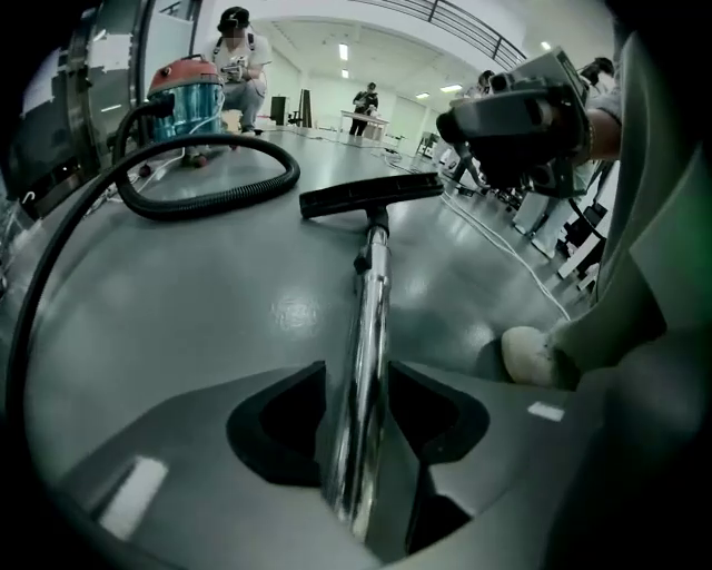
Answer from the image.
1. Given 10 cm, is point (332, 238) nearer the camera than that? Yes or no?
No
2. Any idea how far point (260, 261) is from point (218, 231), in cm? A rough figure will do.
11 cm
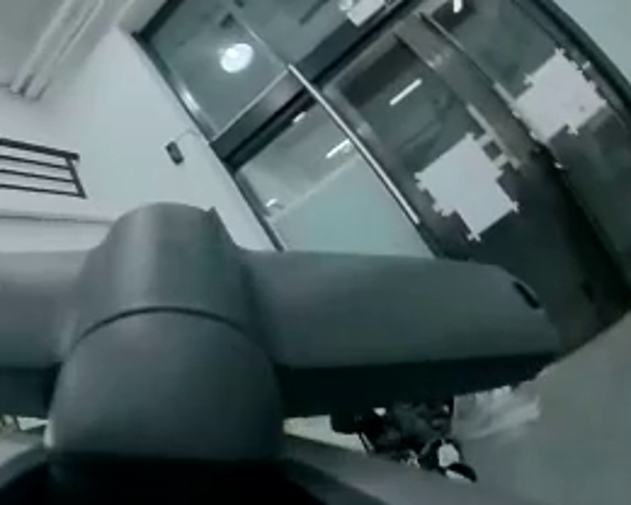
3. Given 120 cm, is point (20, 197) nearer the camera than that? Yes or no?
No
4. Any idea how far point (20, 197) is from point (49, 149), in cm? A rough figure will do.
118 cm
